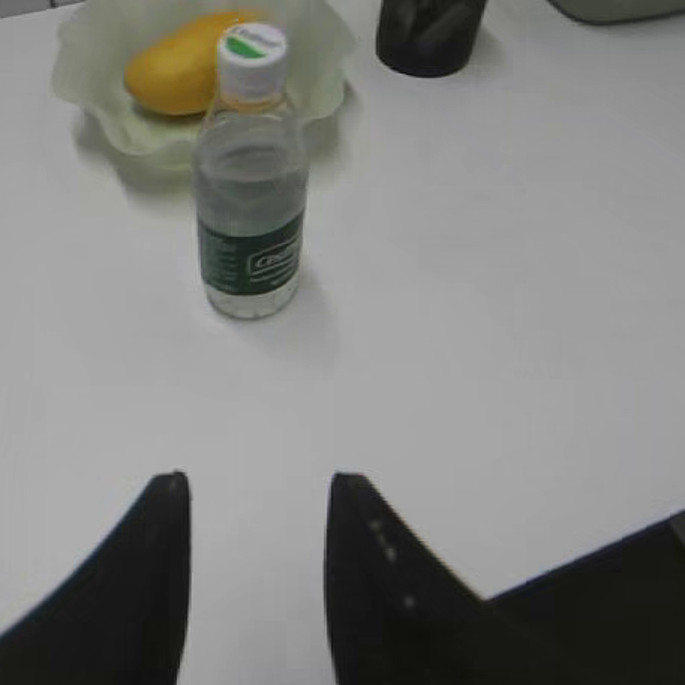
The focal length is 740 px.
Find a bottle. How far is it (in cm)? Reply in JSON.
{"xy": [249, 150], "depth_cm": 33.4}
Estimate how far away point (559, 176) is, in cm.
49.7
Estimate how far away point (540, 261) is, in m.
0.453
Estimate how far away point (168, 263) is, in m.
0.457
